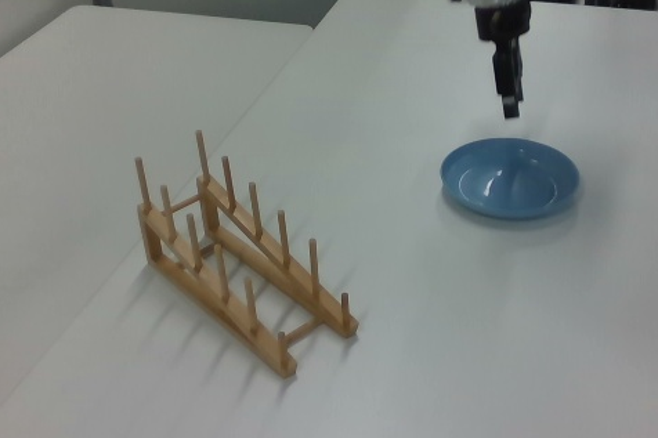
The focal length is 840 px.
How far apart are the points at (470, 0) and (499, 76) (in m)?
0.121
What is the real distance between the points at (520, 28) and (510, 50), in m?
0.034
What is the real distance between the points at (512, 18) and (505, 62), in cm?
6.6
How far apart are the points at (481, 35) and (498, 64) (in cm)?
6.2
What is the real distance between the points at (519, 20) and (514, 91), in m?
0.104
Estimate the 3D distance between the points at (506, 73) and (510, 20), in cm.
7.8
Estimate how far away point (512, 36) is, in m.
1.225
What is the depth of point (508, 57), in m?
1.209
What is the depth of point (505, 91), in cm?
122.9
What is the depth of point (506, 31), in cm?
122.3
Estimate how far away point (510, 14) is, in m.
1.214
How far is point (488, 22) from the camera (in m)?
1.228
